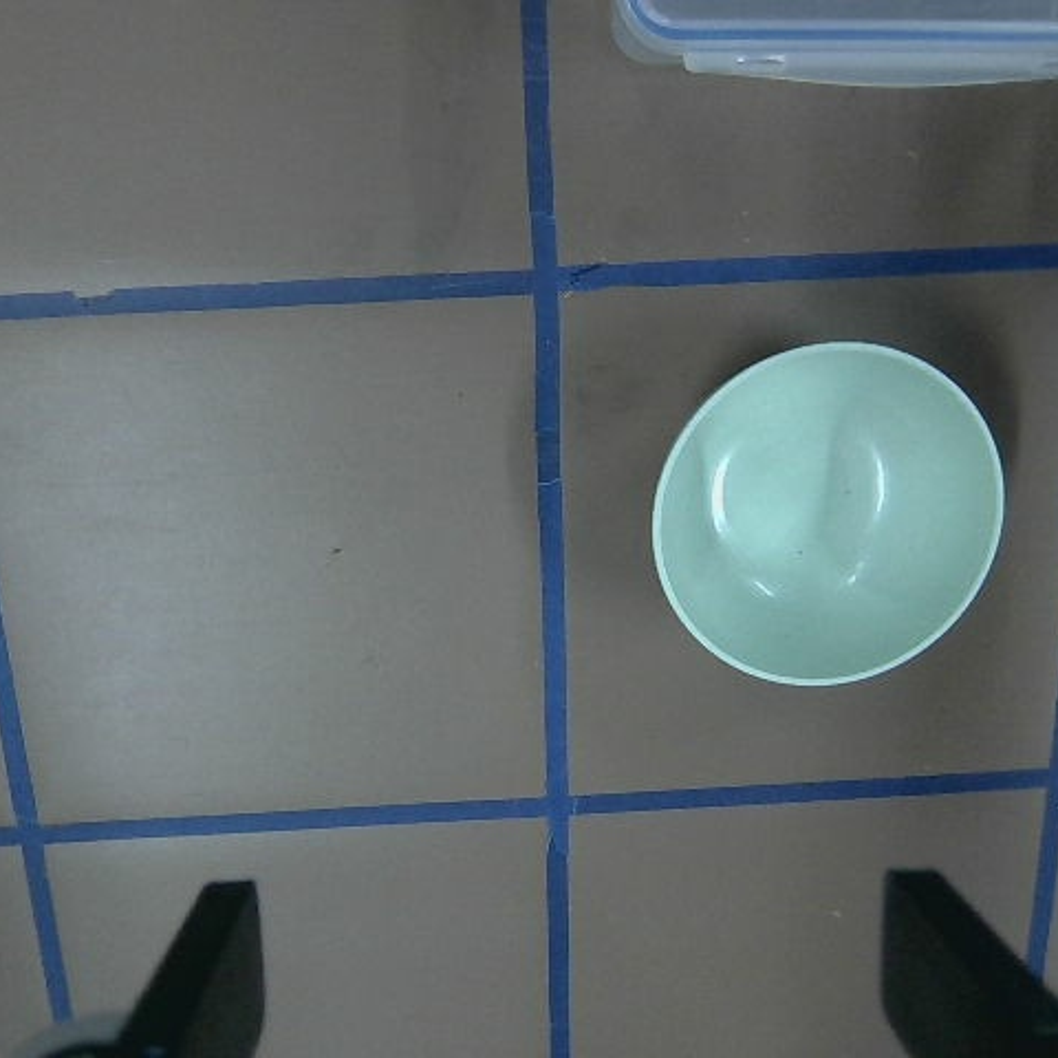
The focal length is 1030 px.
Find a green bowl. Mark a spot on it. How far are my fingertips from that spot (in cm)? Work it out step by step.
Where the fingertips would meet: pixel (564, 898), depth ≈ 16.0 cm
Green bowl: pixel (829, 508), depth ≈ 44.1 cm
Ahead = object depth - fingertip depth = 44.1 - 16.0 = 28.1 cm
Right of the fingertips ≈ 13.4 cm
Down from the fingertips ≈ -6.7 cm
Straight-line distance = √(ahead² + right² + down²) = √(28.1² + 13.4² + (-6.7)²) = 31.8 cm
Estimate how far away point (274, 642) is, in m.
0.453
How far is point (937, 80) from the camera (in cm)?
34.8
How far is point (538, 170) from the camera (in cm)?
40.6
